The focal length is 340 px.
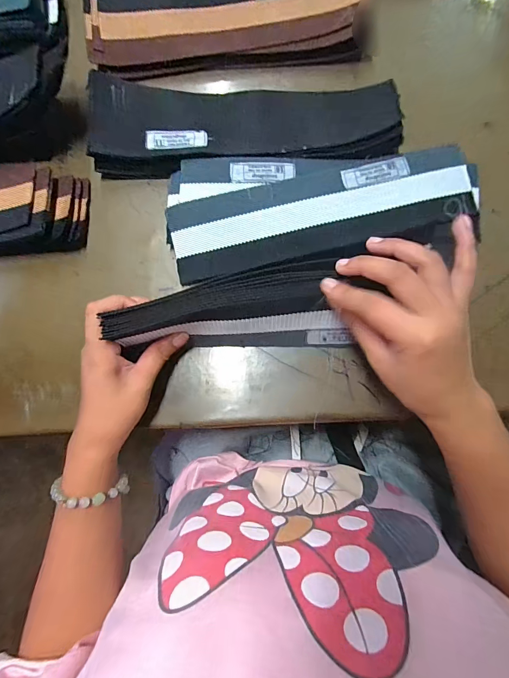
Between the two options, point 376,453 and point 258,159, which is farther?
point 376,453

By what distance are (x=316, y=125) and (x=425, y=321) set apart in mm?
237

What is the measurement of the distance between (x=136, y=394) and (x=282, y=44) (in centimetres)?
39.6

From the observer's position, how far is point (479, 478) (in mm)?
256

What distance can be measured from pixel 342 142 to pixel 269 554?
352 mm

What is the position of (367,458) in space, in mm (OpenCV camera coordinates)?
(138, 146, 418)

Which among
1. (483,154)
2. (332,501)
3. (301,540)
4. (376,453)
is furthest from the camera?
(376,453)

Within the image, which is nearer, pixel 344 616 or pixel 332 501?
pixel 344 616

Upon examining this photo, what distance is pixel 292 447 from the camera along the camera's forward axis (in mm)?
408

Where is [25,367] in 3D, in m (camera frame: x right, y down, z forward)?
(-0.225, 0.028, 0.335)

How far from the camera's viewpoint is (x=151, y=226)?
1.163ft

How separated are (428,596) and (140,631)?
0.529ft

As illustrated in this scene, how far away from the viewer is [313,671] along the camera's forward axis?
16.4 centimetres

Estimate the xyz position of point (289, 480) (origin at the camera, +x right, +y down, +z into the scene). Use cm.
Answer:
(3.5, 14.3, 34.4)

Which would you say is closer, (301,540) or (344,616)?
(344,616)

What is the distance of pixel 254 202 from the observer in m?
0.33

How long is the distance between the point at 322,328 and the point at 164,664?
245 mm

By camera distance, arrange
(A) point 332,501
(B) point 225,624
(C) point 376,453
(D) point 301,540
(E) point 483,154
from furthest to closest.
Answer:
(C) point 376,453 > (E) point 483,154 > (A) point 332,501 > (D) point 301,540 > (B) point 225,624

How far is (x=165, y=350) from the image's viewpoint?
302 millimetres

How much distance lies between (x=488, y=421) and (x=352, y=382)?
10.8 cm

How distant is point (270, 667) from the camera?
0.16 m

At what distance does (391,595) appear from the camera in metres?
0.20

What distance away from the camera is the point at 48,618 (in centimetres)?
26.7
